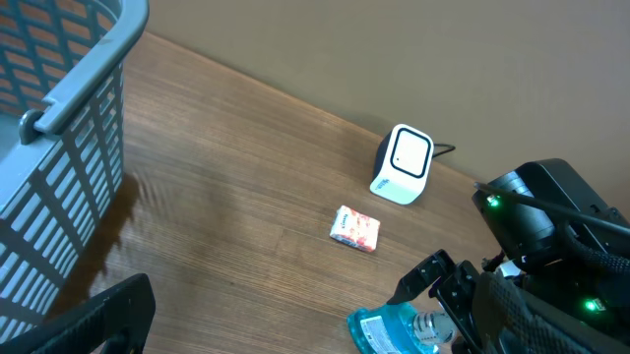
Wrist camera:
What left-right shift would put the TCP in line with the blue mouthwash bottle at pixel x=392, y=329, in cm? For the blue mouthwash bottle at pixel x=392, y=329: 8.7 centimetres right.
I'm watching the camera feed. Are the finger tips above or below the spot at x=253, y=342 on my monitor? In the picture, the finger tips are above the spot at x=253, y=342.
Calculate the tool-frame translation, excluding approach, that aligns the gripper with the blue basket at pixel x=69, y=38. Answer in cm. The in-plane displacement from the gripper axis to the blue basket at pixel x=69, y=38 amounts to 24.1 centimetres left and 5.8 centimetres up.
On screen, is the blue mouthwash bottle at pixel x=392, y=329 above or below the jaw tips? In the photo, the blue mouthwash bottle at pixel x=392, y=329 is below the jaw tips.
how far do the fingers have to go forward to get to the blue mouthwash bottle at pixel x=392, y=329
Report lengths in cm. Close to 17.8 centimetres.
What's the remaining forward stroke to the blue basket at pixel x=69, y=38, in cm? Around 26.6 centimetres to go.
